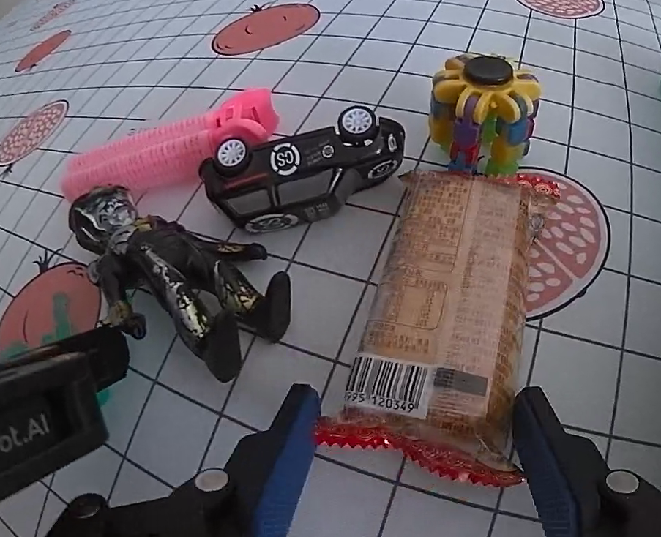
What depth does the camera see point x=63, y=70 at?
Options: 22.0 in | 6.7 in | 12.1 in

12.1 in

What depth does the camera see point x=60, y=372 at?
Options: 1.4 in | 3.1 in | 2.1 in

3.1 in

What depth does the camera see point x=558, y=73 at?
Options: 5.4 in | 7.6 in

7.6 in

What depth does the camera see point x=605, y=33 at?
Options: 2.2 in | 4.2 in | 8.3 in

8.3 in

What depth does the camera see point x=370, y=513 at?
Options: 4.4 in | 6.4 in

4.4 in

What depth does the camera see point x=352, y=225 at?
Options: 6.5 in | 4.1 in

6.5 in

